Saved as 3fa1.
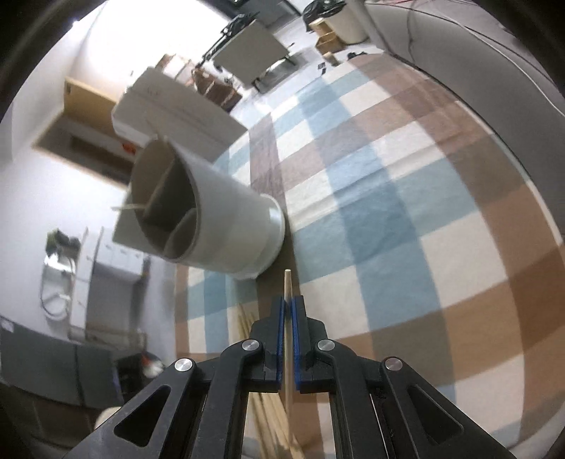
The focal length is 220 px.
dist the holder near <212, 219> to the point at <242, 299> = 5 inches
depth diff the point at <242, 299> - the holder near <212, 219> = 4 inches
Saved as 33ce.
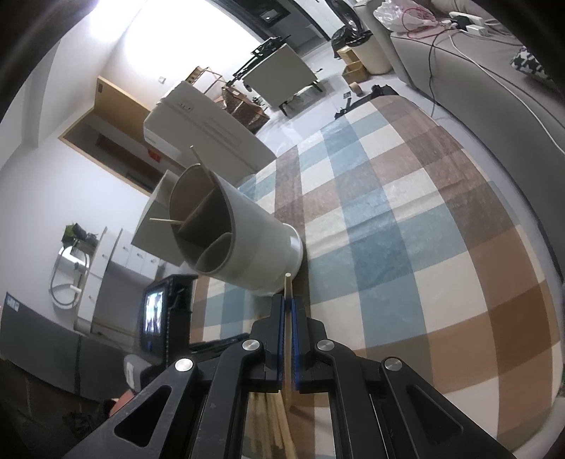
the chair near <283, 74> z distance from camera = 48 inches
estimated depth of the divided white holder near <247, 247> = 9 inches
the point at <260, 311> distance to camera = 12 inches
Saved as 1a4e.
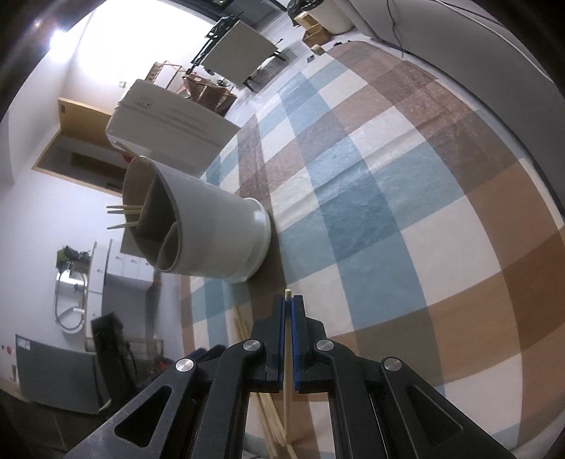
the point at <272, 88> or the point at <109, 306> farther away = the point at <109, 306>
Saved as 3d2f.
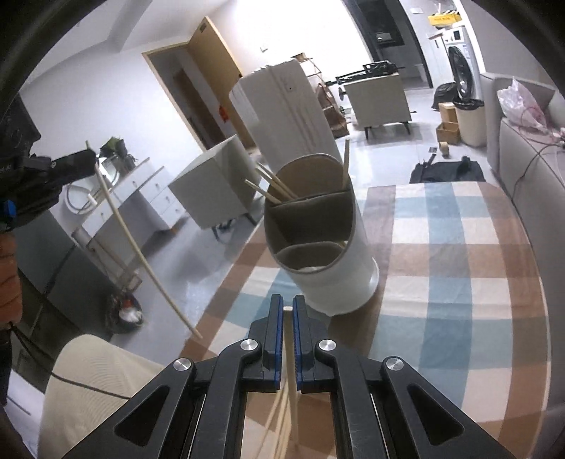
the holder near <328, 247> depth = 9 inches
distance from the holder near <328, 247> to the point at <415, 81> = 155 inches
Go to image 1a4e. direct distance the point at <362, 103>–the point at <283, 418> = 15 inches
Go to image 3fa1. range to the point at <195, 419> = 2 inches
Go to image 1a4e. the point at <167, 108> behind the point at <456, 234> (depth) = 22 inches
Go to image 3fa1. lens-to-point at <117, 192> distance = 76 inches
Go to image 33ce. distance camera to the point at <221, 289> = 16 inches
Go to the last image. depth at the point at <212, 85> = 95 inches
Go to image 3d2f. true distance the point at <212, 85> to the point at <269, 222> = 132 inches
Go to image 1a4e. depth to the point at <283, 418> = 7 inches
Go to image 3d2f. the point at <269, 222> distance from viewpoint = 10 inches
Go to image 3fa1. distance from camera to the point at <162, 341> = 46 inches
